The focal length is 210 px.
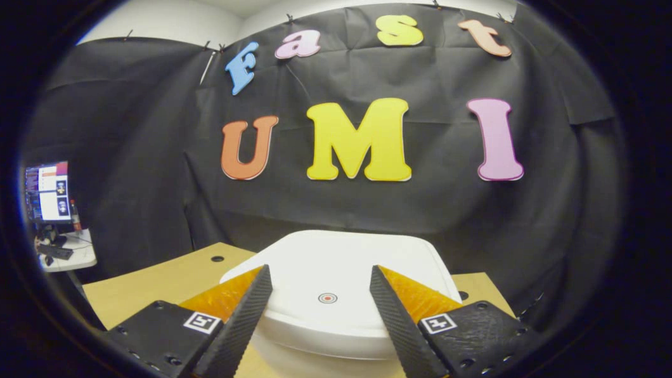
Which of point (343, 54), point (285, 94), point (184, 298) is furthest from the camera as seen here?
point (285, 94)

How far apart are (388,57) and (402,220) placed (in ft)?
2.220

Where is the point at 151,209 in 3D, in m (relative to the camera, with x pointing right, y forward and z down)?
(-0.968, 0.725, 0.123)

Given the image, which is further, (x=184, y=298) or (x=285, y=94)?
(x=285, y=94)

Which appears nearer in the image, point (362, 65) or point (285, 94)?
point (362, 65)

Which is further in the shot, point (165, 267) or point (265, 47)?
point (265, 47)

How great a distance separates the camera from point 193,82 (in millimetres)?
862

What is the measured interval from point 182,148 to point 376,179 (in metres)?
1.041

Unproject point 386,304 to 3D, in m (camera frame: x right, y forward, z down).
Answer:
(0.034, 0.109, 0.085)

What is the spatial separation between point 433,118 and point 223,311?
68.9cm

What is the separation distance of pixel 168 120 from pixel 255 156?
25.86 inches

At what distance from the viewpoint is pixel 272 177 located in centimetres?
77.0

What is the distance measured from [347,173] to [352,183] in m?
0.042

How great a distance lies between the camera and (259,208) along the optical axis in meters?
0.792

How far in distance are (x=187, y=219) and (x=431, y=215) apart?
1191 mm

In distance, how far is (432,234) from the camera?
573 mm

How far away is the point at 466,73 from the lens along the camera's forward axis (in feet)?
1.596

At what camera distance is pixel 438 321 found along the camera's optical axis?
63 millimetres

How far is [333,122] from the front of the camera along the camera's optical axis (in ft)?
2.208

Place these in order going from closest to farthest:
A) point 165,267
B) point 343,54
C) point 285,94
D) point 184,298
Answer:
point 184,298 → point 165,267 → point 343,54 → point 285,94

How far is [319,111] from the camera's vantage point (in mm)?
689

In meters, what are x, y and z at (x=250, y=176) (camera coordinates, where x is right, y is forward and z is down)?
(-0.362, 0.806, -0.060)

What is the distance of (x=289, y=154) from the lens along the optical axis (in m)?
0.744
